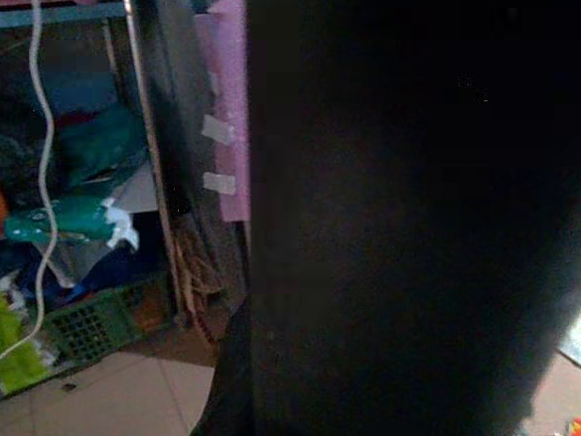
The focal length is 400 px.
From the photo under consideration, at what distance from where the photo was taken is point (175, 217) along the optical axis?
2.980 ft

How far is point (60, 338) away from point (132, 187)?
14.60 inches

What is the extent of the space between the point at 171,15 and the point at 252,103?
67.6 cm

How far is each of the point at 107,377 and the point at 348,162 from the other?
42.65 inches

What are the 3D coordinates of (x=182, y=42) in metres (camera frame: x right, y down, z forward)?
(-0.169, -0.275, 0.625)

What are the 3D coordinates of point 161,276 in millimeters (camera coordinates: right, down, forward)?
(-285, 130, 899)

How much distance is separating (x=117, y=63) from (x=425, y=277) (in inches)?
42.41

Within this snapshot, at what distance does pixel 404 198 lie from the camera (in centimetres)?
4.6

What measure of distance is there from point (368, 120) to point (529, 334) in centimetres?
3.4

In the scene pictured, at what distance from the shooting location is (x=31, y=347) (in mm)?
868

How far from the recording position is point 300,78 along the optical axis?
4.5cm

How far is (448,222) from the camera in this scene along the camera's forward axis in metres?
0.046

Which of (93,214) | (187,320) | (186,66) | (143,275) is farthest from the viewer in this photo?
(187,320)

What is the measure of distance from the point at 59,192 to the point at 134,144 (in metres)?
0.188

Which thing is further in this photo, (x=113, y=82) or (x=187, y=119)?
(x=113, y=82)

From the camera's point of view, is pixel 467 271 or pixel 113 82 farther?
pixel 113 82

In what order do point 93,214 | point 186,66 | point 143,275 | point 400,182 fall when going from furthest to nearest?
point 143,275
point 93,214
point 186,66
point 400,182

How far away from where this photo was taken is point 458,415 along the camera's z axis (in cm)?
5.7

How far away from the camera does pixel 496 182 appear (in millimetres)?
43

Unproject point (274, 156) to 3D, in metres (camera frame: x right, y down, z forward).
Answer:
(-0.002, -0.008, 0.049)

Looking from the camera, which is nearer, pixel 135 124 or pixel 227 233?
pixel 227 233

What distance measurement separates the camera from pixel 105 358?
1006 millimetres

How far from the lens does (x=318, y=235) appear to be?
5.1 cm
